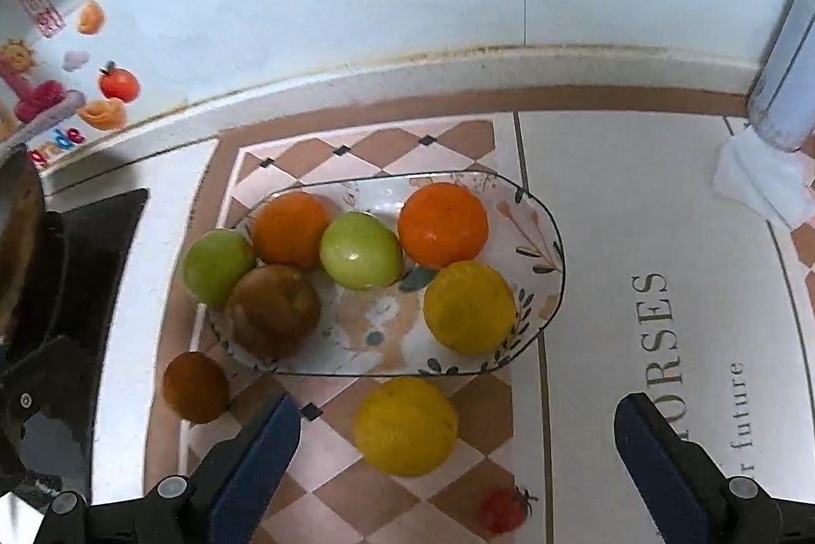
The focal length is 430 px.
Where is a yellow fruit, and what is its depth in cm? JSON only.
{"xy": [405, 427], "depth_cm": 22.5}
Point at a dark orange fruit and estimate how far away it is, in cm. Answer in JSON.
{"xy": [195, 386], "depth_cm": 26.1}
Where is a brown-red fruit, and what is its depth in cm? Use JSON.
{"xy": [272, 309], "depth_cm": 25.8}
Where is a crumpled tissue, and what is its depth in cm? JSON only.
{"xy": [766, 179], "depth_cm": 31.7}
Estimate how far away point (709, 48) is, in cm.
34.0
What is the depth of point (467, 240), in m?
0.282
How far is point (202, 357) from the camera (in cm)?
27.8
